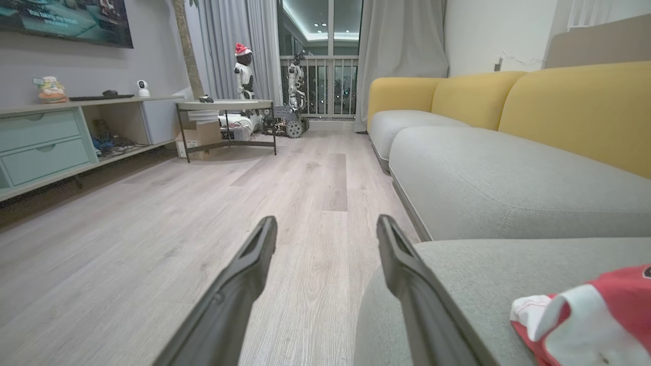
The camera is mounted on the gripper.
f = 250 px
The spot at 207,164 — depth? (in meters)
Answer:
2.042 m
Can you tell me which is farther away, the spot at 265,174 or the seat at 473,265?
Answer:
the spot at 265,174
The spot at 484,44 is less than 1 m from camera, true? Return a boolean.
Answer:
false
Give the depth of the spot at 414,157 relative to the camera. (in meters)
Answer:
1.099 m
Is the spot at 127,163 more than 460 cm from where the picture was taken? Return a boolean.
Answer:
false
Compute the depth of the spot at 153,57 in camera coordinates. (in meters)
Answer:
2.301 m
